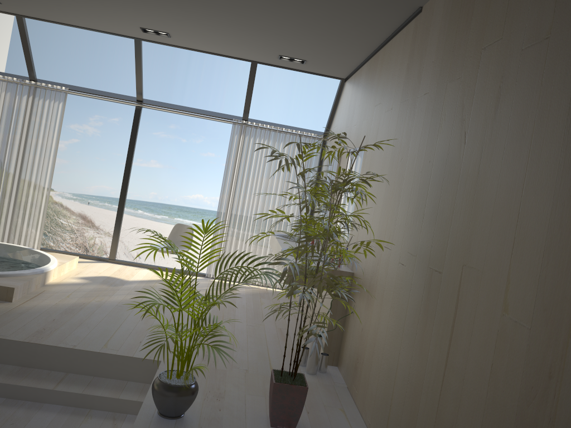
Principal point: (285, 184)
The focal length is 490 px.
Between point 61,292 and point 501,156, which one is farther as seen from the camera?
point 61,292

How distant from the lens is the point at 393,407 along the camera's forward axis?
2.67m

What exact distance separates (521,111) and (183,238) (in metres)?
4.83

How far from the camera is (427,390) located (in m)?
2.30

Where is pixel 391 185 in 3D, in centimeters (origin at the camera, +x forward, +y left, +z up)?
(340, -73, -1)

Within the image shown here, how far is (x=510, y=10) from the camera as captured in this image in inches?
84.6

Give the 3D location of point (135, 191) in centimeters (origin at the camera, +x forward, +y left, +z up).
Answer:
(1621, 492, -23)

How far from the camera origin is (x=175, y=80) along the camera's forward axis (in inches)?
645

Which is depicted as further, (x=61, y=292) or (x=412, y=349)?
(x=61, y=292)

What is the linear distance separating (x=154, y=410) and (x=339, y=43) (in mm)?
3378

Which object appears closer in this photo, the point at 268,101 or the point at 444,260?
the point at 444,260

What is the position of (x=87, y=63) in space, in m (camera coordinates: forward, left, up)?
(15.32, 6.13, 3.76)

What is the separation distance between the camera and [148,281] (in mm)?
5728

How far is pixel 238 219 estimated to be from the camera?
6.42m

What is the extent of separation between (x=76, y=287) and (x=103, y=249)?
38.4 ft

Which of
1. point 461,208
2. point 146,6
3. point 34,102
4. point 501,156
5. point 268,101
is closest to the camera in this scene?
point 501,156

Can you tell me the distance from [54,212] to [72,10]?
38.0 ft

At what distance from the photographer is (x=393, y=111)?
3.66 m

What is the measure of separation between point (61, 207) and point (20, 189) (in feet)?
32.3

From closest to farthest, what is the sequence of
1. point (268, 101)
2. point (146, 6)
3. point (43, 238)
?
point (146, 6) < point (43, 238) < point (268, 101)

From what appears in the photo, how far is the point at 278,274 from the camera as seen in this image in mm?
2935

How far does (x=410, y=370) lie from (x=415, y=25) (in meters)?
2.32

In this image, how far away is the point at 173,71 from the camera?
16.3 m
